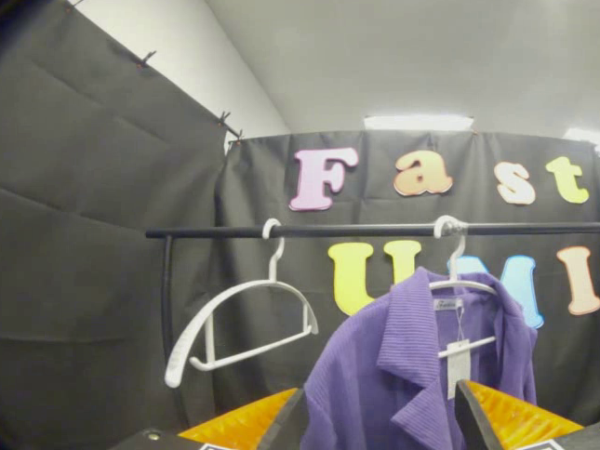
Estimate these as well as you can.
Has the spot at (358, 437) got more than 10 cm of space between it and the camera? Yes
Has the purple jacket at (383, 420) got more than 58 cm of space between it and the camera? No
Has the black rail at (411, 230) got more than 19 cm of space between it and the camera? Yes
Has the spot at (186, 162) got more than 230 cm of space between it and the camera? No
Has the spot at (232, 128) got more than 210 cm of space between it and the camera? No
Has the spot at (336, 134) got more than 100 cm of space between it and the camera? Yes
